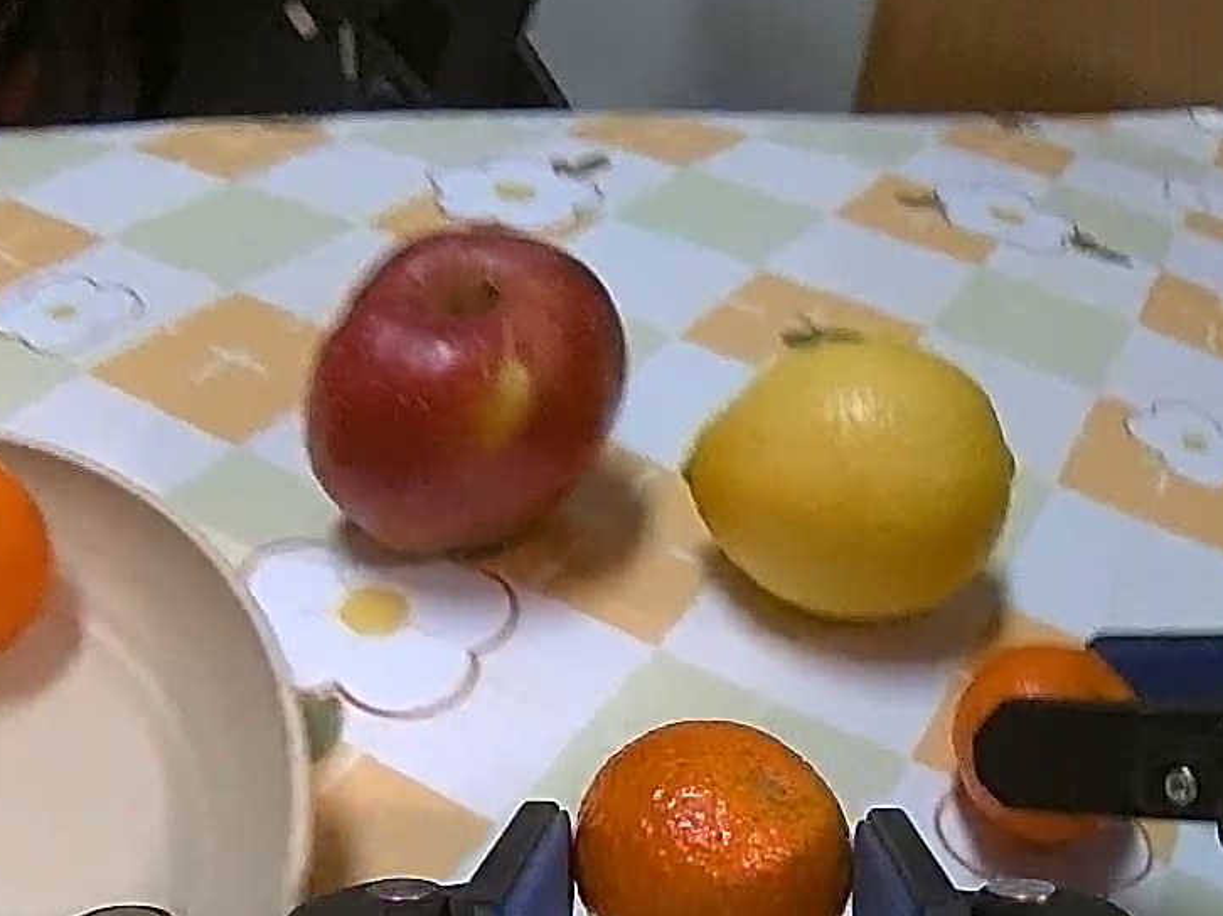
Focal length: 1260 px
Before I do anything, I need to know how wide the yellow lemon is.
A. 9.6 centimetres
B. 5.8 centimetres
Answer:
B
How far off is the exercise bike from whoever took this picture?
A. 191.1 centimetres
B. 382.2 centimetres
C. 47.8 centimetres
D. 95.6 centimetres
Answer:
D
